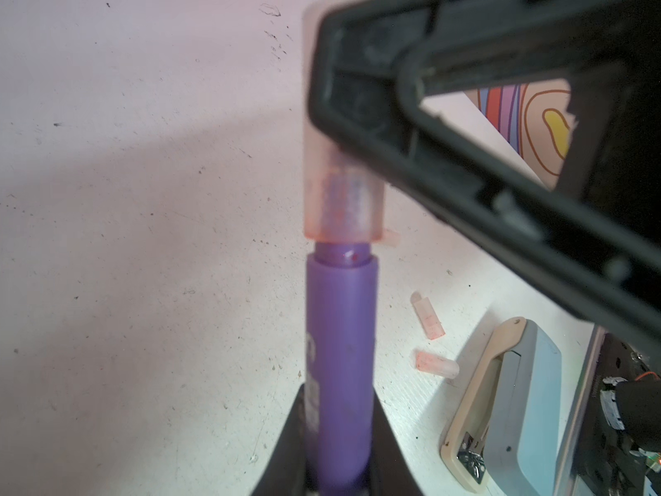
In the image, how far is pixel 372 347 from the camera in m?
0.06

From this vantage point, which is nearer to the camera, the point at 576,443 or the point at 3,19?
the point at 3,19

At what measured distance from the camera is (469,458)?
8.63 inches

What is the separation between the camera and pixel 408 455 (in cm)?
21.8

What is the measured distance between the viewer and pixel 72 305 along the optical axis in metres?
0.18

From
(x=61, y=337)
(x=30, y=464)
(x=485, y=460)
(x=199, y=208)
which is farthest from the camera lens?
(x=199, y=208)

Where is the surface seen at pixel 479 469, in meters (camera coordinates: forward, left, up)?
(0.220, -0.118, -0.163)

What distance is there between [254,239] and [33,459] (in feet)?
0.56

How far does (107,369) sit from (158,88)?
23.5 centimetres

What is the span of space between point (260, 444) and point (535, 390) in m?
0.21

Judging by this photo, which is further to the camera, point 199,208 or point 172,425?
point 199,208

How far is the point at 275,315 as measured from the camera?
22.4 centimetres

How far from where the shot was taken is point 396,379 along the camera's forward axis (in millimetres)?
239

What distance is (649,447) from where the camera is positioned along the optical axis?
27.4cm

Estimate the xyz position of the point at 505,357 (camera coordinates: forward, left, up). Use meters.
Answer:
(0.256, -0.162, -0.094)

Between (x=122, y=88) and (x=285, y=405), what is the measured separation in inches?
11.58

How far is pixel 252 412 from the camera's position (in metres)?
0.19
